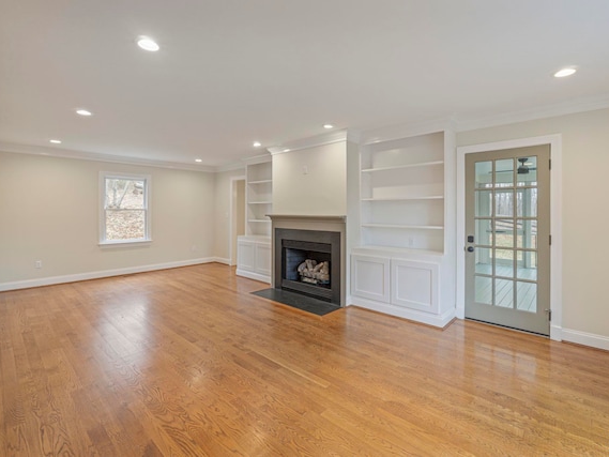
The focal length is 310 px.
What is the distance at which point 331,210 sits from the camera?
4581mm

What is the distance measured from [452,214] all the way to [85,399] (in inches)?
162

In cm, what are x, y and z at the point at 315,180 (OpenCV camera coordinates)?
(17, -75, 479)

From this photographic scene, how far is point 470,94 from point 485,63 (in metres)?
0.66

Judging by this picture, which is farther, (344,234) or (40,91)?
(344,234)

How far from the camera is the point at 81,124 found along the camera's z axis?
405 cm

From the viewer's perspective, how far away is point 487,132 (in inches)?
145

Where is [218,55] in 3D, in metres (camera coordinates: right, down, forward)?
(-0.63, -1.28, 2.26)

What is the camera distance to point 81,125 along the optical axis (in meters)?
4.10

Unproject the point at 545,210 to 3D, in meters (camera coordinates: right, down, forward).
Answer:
(2.62, -0.20, 3.32)

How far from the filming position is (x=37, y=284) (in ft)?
18.1

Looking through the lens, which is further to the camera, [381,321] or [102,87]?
[381,321]

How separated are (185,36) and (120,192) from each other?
18.1ft

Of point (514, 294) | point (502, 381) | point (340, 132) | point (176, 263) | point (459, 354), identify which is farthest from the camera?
point (176, 263)

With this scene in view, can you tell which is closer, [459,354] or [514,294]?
[459,354]

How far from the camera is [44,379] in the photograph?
8.32ft

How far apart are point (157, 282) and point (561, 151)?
21.2 feet

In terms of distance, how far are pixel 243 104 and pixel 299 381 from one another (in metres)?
2.77

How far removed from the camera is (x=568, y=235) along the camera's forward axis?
3217mm

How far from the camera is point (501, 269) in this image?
3643 mm

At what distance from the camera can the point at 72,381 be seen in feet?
8.22

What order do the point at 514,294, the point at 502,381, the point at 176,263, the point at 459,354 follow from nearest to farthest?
the point at 502,381 < the point at 459,354 < the point at 514,294 < the point at 176,263

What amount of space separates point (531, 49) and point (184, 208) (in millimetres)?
7035
